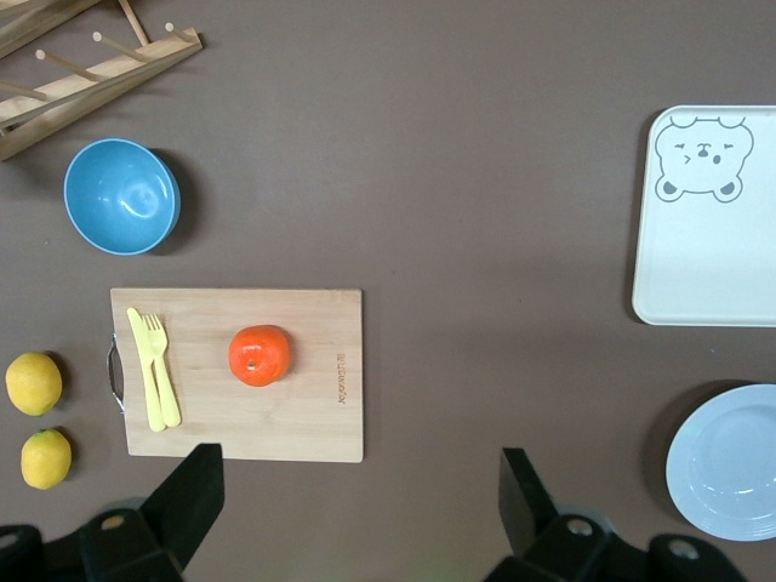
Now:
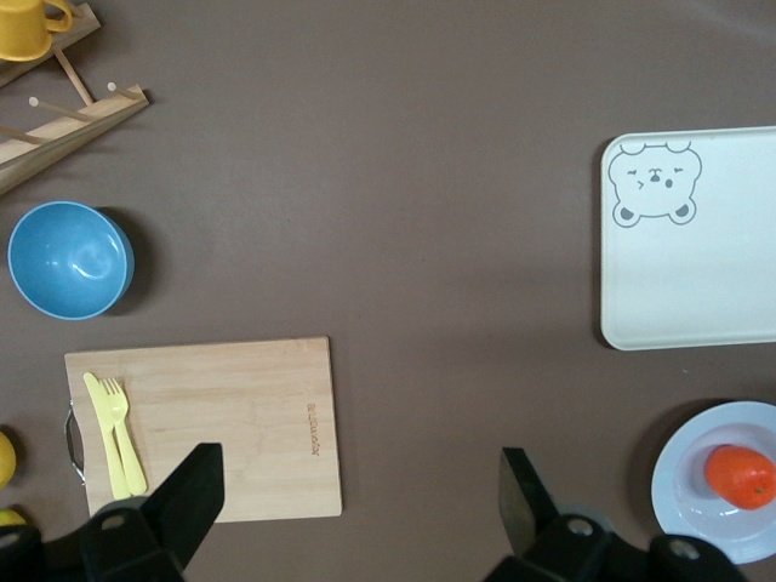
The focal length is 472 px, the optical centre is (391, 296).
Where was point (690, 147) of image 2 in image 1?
[743, 123]
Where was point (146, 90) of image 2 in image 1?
[200, 33]
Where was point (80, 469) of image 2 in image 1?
[120, 399]
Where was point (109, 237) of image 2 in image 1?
[158, 177]
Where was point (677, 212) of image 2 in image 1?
[722, 190]
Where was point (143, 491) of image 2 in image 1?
[177, 424]
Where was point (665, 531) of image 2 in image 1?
[675, 504]
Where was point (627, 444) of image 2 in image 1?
[646, 418]
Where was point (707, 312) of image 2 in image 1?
[742, 293]
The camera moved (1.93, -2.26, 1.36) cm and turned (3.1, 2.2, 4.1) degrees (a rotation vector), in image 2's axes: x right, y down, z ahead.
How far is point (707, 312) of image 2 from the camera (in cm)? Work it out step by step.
Match in image 1: (742, 293)
Lens distortion: small
Without the rotation = (742, 293) rotated by (-3.1, -2.2, -4.1) degrees = (714, 294)
Shift in y = 294 - 312 = -18 px
Pixels from centre = 294 - 296 = -2 px
Depth = (focal length × move down - pixels from centre × move ahead) / shift = (472 × (-2.26) - (-2) × 1.36) / (-18) = (-1066.72 - (-2.72)) / (-18) = -1064 / (-18) = 59.1 cm
